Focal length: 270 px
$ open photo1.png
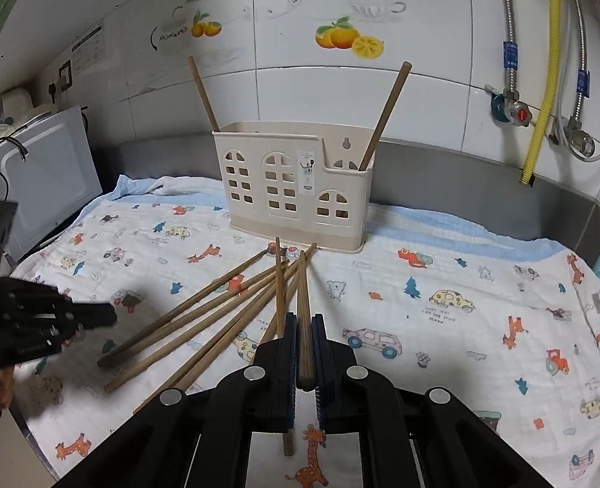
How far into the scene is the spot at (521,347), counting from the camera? Somewhere near 19.3 centimeters.
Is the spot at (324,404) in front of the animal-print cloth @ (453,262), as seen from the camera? Yes
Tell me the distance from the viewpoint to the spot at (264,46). That's 34.0 centimeters.
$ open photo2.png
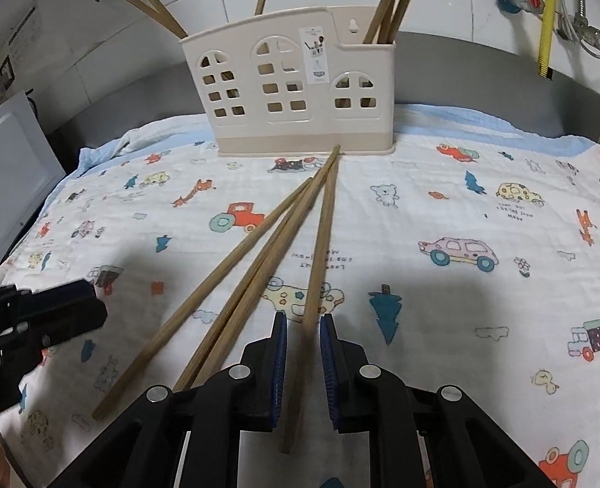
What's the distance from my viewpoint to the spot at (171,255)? Around 19.0 centimeters.
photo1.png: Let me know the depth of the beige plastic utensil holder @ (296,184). It's roughly 29.9 centimeters from the lens.
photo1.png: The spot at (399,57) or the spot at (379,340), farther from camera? That would be the spot at (399,57).
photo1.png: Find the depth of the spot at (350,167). Looks like 32.3 centimeters.
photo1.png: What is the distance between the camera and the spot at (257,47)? About 34.5 centimeters.
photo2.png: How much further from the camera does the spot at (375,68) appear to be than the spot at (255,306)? Something like 3.1 centimeters.
